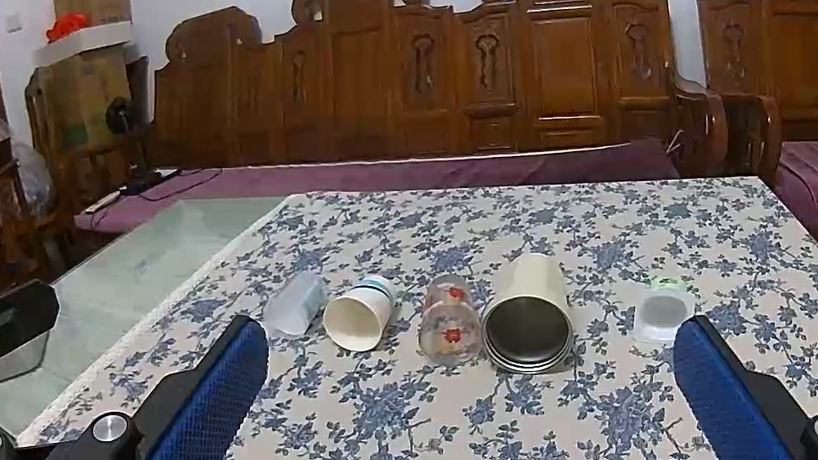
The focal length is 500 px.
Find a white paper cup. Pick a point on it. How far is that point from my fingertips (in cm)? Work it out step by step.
Where the fingertips would meet: at (474, 321), depth ~ 12.9 cm
White paper cup: at (357, 315), depth ~ 54.0 cm
Ahead = object depth - fingertip depth = 54.0 - 12.9 = 41.1 cm
Right of the fingertips ~ -12.7 cm
Down from the fingertips ~ 11.2 cm
Distance = sqrt(ahead**2 + right**2 + down**2) = sqrt(41.1**2 + (-12.7)**2 + 11.2**2) = 44.5 cm
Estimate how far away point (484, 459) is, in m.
0.382
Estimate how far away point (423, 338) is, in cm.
53.6
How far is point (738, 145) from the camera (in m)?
1.067
